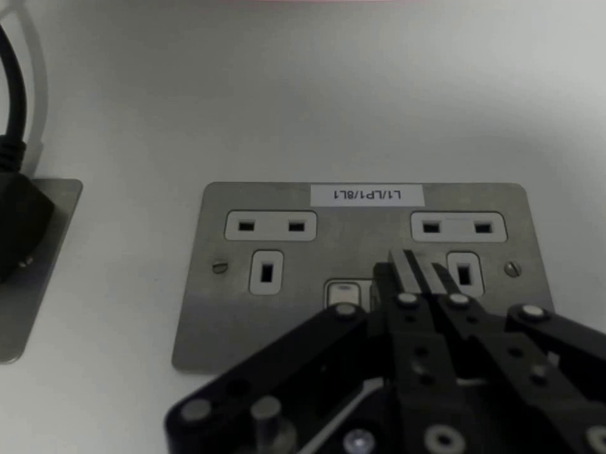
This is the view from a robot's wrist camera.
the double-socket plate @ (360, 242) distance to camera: 184 mm
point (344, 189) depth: 198 mm
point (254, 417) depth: 84 mm
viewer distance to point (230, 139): 218 mm
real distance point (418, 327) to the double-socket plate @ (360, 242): 77 mm
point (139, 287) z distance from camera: 183 mm
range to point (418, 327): 109 mm
